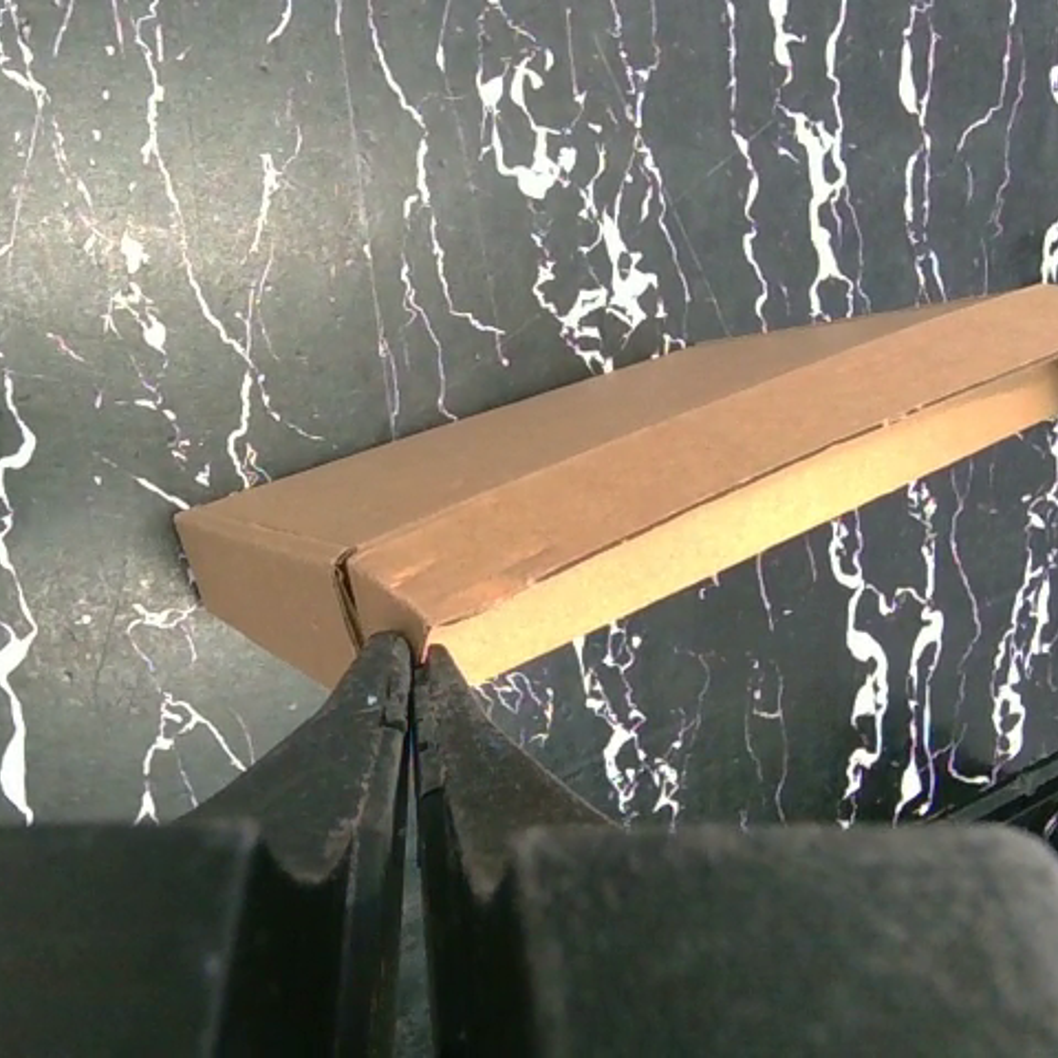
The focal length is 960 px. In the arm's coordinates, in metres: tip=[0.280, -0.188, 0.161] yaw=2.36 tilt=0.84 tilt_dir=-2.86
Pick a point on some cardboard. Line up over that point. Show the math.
Cardboard: at (501, 530)
Where the gripper would land: (289, 586)
Offset right in the picture ≈ 0.022 m
Offset up in the picture ≈ 0.016 m
Picture right, in the arm's axes = (cos(yaw), sin(yaw)) = (cos(2.36), sin(2.36)) = (-0.710, 0.704)
Picture up, in the arm's axes = (-sin(yaw), cos(yaw)) = (-0.704, -0.710)
Move = offset right * picture right + offset up * picture up = 0.022 * (-0.710, 0.704) + 0.016 * (-0.704, -0.710) = (-0.027, 0.004) m
Target = tip + move = (0.280, -0.188) + (-0.027, 0.004) = (0.253, -0.184) m
Distance to move = sqrt((-0.027)^2 + 0.004^2) = 0.027 m
Lined up to begin with (within 0.02 m)? 0.027 >= 0.02, so no
